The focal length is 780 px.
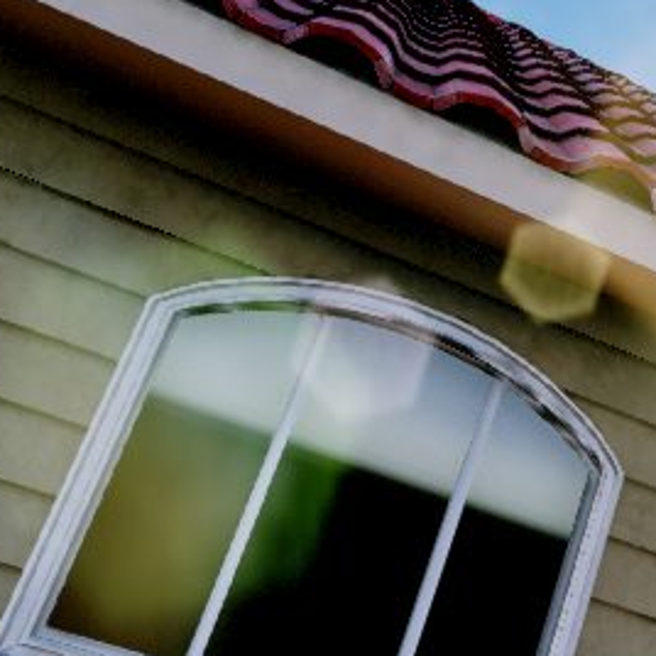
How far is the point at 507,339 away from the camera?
10.3 feet

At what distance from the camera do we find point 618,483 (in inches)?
122

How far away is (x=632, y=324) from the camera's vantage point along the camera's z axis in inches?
126

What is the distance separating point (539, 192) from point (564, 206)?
11cm

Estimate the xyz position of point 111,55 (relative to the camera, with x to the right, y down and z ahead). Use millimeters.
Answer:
(-718, -945, 2854)

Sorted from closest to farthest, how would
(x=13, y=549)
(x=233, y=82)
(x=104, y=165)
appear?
(x=233, y=82) < (x=13, y=549) < (x=104, y=165)

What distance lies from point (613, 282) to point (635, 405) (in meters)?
0.55

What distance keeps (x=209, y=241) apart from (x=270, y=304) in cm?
33

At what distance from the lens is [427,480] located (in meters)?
3.11

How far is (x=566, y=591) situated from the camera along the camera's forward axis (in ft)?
9.98

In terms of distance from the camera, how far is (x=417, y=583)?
10.0ft

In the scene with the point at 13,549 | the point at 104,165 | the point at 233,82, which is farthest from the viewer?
the point at 104,165

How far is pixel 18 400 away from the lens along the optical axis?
2967 mm

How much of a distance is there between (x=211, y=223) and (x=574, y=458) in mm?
1740

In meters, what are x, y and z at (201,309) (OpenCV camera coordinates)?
(-0.45, -0.07, 3.09)

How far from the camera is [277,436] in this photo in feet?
10.0

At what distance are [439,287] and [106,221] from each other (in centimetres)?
128

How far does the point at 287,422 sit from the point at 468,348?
0.76 meters

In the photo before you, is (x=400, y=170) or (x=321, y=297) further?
(x=321, y=297)

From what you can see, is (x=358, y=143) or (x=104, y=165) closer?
(x=358, y=143)

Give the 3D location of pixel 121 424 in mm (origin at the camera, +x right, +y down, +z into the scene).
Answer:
(-700, 337, 2972)

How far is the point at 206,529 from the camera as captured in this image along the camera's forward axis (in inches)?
119

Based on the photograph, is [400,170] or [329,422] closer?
[400,170]
